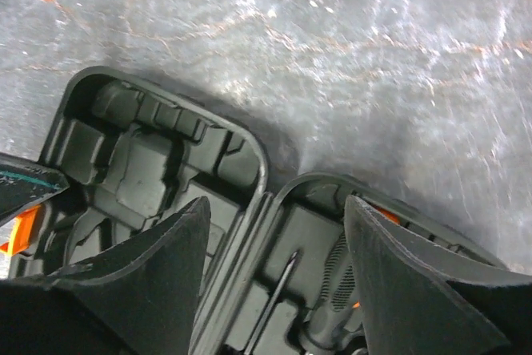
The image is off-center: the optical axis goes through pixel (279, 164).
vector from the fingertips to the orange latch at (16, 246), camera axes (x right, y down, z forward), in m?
(-0.177, 0.039, 0.082)
